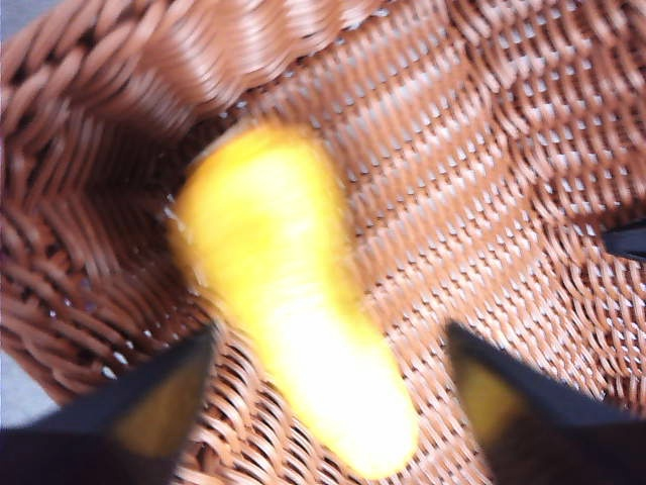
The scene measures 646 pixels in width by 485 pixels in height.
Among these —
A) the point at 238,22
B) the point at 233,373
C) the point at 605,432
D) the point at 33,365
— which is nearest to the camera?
the point at 605,432

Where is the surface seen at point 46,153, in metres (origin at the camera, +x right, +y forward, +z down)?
(-0.095, 0.154, -0.030)

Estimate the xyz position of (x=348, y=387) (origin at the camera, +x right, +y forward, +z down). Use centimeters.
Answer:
(0.7, 18.0, 5.7)

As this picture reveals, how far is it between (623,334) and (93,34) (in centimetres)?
24.3

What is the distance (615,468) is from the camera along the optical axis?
0.066 m

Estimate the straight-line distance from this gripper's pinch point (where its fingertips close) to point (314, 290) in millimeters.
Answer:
38

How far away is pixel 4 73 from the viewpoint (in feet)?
0.404

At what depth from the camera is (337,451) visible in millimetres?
194

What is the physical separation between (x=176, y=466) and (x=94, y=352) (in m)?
0.072

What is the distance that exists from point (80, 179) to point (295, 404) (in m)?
0.121

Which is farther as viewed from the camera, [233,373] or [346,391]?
[233,373]

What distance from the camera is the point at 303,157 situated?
16.6 cm

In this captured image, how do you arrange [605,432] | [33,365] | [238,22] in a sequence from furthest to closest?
[238,22] > [33,365] > [605,432]

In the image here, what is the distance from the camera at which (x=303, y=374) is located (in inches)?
6.98

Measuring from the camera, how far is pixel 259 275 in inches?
6.52

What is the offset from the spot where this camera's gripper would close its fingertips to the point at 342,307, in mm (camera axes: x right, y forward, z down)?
(5, 44, -2)

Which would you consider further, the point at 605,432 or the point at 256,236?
the point at 256,236

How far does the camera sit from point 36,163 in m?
0.153

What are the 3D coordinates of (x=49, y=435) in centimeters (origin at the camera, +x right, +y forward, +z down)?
(-4.1, 6.7, 2.8)

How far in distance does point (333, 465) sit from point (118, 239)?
14.1 centimetres

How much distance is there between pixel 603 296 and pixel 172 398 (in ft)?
0.632

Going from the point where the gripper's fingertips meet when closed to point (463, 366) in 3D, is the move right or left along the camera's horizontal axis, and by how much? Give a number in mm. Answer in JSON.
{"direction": "right", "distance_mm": 34}

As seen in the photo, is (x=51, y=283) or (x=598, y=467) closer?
(x=598, y=467)

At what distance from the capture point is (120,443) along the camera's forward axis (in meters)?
0.083

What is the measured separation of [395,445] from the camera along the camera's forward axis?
192mm

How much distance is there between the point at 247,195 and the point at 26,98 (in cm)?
6.9

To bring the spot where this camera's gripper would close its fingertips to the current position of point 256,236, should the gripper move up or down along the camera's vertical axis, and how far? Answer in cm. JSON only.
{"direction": "up", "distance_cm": 2.9}
